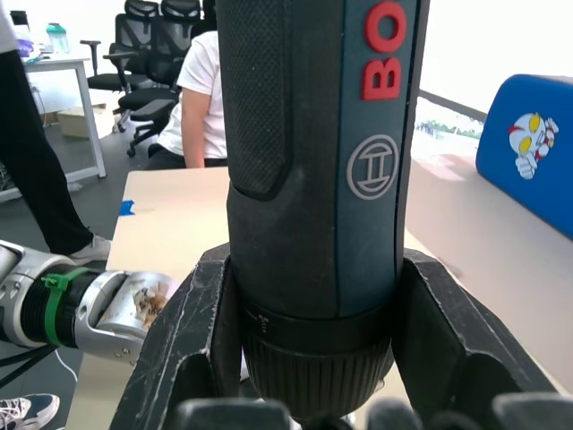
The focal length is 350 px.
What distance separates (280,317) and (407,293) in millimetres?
27

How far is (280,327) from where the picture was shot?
0.071 metres

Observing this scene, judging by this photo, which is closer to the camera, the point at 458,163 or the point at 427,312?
the point at 427,312

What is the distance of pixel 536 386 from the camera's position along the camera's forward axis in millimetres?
53

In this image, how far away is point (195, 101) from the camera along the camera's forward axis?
3.629ft

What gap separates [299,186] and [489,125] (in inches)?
28.06

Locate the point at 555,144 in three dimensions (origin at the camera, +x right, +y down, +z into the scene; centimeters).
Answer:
(39.3, -9.7, 51.3)

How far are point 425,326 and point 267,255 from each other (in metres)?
0.032

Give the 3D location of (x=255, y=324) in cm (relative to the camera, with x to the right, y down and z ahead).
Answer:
(-0.7, 2.4, 7.4)

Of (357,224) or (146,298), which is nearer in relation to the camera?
(357,224)

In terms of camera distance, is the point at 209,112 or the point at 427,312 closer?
the point at 427,312

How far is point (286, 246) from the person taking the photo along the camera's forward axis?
0.063 meters

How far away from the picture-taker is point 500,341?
5.8 centimetres

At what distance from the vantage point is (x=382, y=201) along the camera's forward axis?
63 millimetres

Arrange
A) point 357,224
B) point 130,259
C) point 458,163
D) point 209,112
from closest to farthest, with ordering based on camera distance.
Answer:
point 357,224
point 130,259
point 458,163
point 209,112

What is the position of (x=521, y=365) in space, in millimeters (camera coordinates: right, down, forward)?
(37, 25, 55)

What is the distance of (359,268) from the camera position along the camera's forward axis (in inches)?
2.58

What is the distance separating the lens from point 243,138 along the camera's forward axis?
0.203ft

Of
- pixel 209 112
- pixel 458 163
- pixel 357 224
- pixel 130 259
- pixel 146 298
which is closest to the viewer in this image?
pixel 357 224

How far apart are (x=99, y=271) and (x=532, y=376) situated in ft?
0.888

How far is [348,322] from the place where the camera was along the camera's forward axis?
0.070 meters

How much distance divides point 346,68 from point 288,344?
0.175ft

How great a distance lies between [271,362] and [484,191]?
646 millimetres
